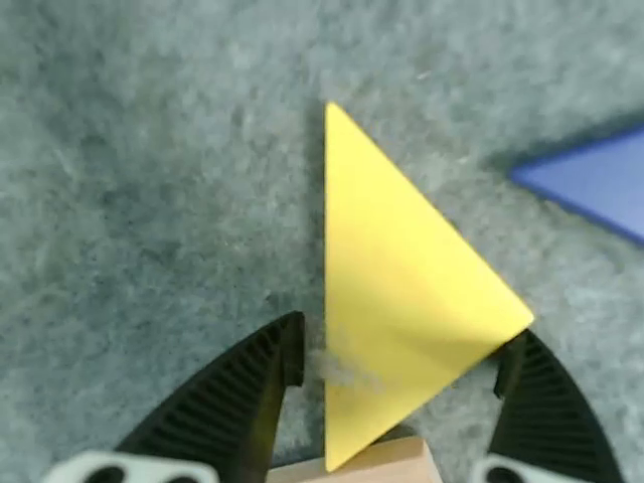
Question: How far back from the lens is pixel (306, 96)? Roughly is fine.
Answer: Roughly 4in

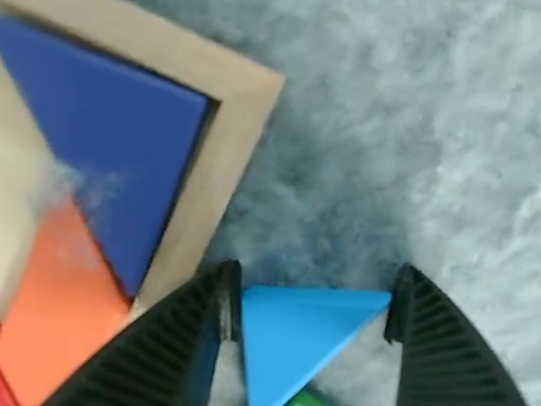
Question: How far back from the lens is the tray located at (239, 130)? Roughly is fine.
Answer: Roughly 4in

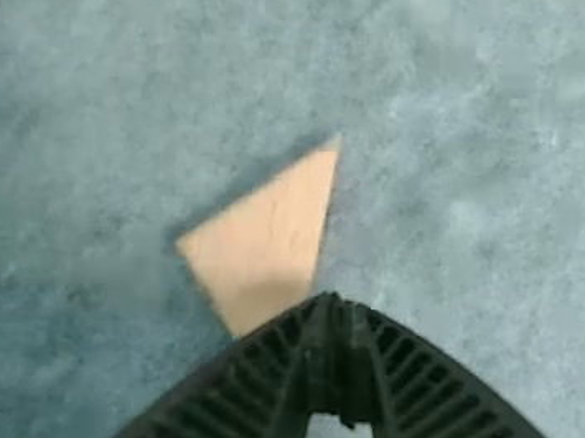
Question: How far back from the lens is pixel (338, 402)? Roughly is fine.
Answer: Roughly 5in

